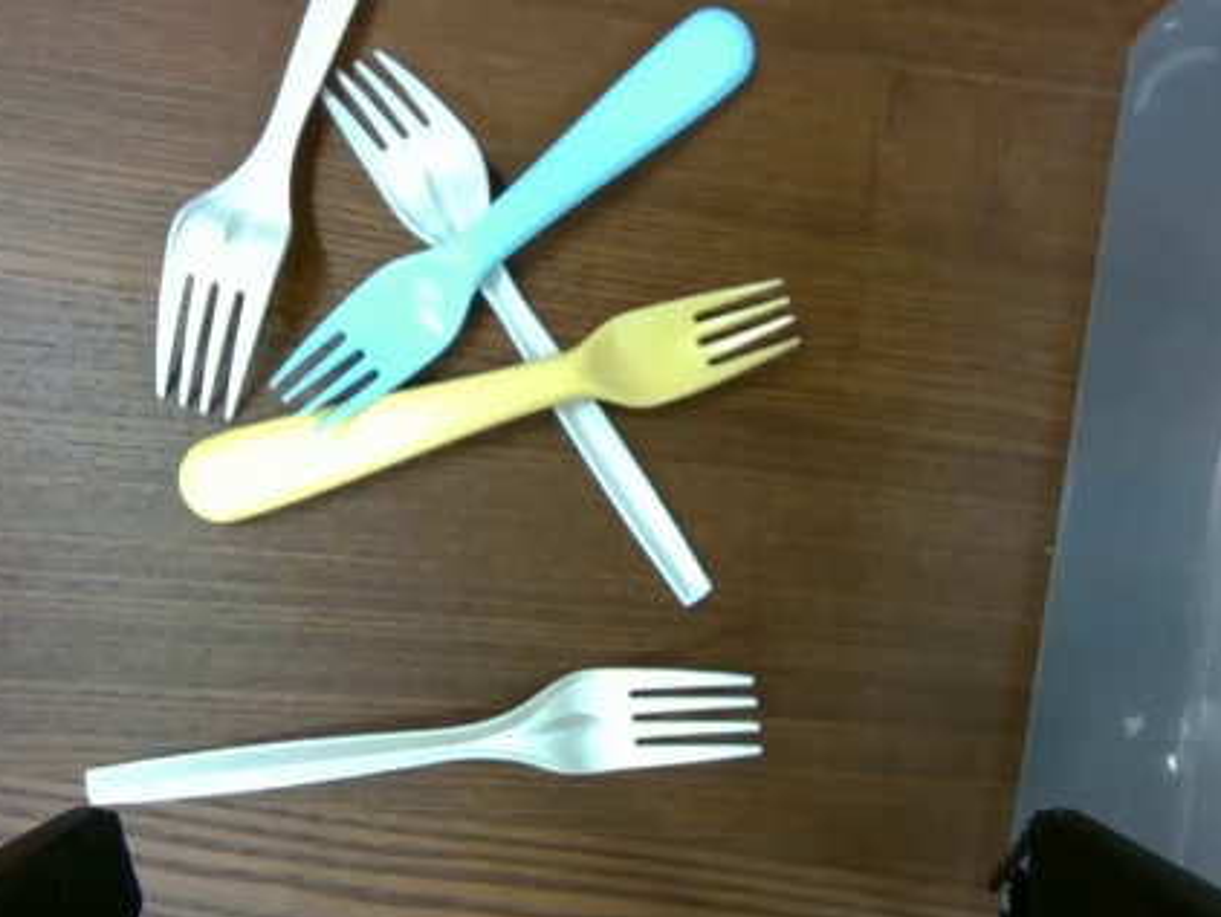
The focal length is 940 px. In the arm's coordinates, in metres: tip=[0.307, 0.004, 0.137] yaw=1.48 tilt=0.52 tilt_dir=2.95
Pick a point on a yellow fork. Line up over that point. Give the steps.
Yellow fork: at (649, 360)
Where the gripper would land: (544, 690)
Error right in the image ≈ 0.026 m
Error up in the image ≈ 0.085 m
Image right, in the arm's axes = (cos(yaw), sin(yaw)) = (cos(1.48), sin(1.48)) = (0.091, 0.996)
Image up, in the arm's axes = (-sin(yaw), cos(yaw)) = (-0.996, 0.091)
Move = error right × image right + error up × image up = 0.026 × (0.091, 0.996) + 0.085 × (-0.996, 0.091) = (-0.082, 0.034) m
Goal = tip + move = (0.307, 0.004) + (-0.082, 0.034) = (0.225, 0.038) m
Distance to move = √((-0.082)² + 0.034²) = 0.089 m
Lined up to begin with (within 0.02 m)? 0.089 ≥ 0.02, so no
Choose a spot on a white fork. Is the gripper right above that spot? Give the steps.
White fork: at (577, 733)
Where the gripper would land: (544, 690)
Error right in the image ≈ 0.009 m
Error up in the image ≈ -0.011 m
Image right, in the arm's axes = (cos(yaw), sin(yaw)) = (cos(1.48), sin(1.48)) = (0.091, 0.996)
Image up, in the arm's axes = (-sin(yaw), cos(yaw)) = (-0.996, 0.091)
Move = error right × image right + error up × image up = 0.009 × (0.091, 0.996) + (-0.011) × (-0.996, 0.091) = (0.012, 0.008) m
Goal = tip + move = (0.307, 0.004) + (0.012, 0.008) = (0.319, 0.012) m
Distance to move = √(0.012² + 0.008²) = 0.014 m
Lined up (within 0.02 m)? 0.014 < 0.02, so yes
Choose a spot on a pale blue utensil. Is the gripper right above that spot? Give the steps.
Pale blue utensil: at (386, 334)
Where the gripper would land: (544, 690)
Error right in the image ≈ -0.039 m
Error up in the image ≈ 0.088 m
Image right, in the arm's axes = (cos(yaw), sin(yaw)) = (cos(1.48), sin(1.48)) = (0.091, 0.996)
Image up, in the arm's axes = (-sin(yaw), cos(yaw)) = (-0.996, 0.091)
Move = error right × image right + error up × image up = -0.039 × (0.091, 0.996) + 0.088 × (-0.996, 0.091) = (-0.091, -0.031) m
Goal = tip + move = (0.307, 0.004) + (-0.091, -0.031) = (0.216, -0.027) m
Distance to move = √((-0.091)² + (-0.031)²) = 0.096 m
Lined up (within 0.02 m)? 0.096 ≥ 0.02, so no
